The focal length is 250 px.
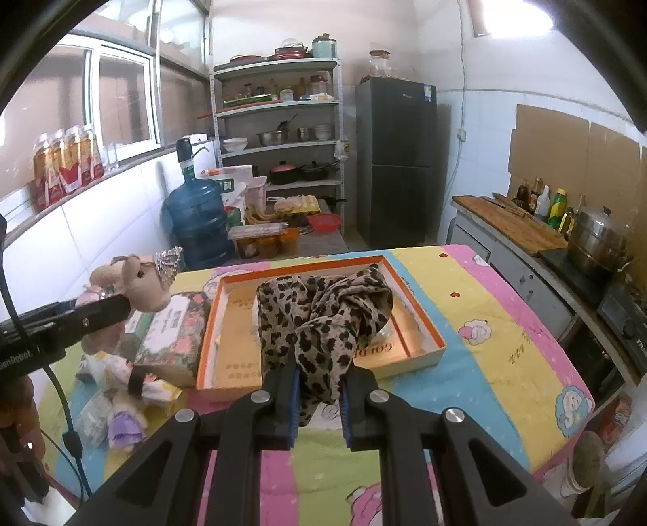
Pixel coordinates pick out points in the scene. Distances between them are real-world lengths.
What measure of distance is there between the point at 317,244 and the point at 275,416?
113.1 cm

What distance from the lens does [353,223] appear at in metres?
2.457

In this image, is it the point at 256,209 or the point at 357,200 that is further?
the point at 357,200

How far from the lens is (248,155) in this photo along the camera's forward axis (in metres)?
1.911

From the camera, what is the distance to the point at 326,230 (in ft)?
4.229

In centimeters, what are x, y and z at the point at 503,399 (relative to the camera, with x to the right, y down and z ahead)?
(23.2, 14.8, 22.5)

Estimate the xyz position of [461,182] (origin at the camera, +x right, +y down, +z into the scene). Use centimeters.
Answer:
(115.8, -82.3, 167.7)

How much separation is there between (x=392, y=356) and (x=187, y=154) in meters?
1.048

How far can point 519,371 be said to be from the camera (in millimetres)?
250

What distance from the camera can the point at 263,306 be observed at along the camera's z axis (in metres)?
0.140

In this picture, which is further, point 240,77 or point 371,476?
point 240,77

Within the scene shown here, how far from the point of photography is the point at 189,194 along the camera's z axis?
89.6 cm

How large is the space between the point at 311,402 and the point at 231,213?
1.294m

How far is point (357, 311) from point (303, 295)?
0.035m

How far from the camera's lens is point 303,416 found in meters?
0.114

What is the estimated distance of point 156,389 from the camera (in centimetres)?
21.9

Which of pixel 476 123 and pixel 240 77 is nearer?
pixel 476 123
